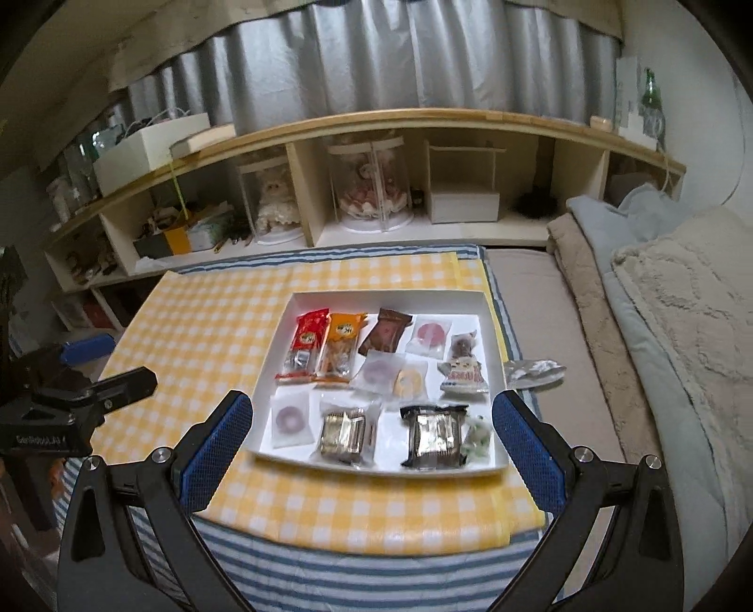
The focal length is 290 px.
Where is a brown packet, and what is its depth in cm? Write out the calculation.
Position in the image: (383, 332)
Edge pixels: (373, 328), (398, 342)
Span in pixels = √((398 − 373)² + (342 − 328)²) = 29 px
Real span ≈ 4.4 cm
Depth = focal length × real span ÷ span in pixels = 290 × 4.4 ÷ 29 = 44.0 cm
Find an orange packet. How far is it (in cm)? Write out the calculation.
Position in the image: (341, 346)
Edge pixels: (324, 342), (355, 349)
Span in pixels = √((355 − 324)² + (349 − 342)²) = 32 px
Real span ≈ 4.5 cm
Depth = focal length × real span ÷ span in pixels = 290 × 4.5 ÷ 32 = 40.8 cm
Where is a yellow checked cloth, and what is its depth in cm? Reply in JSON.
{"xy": [226, 319], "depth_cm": 49.3}
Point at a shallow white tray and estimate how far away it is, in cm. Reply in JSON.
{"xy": [383, 294], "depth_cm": 44.6}
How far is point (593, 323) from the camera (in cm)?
37.5
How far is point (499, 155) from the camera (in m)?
0.66
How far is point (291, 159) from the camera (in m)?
0.50
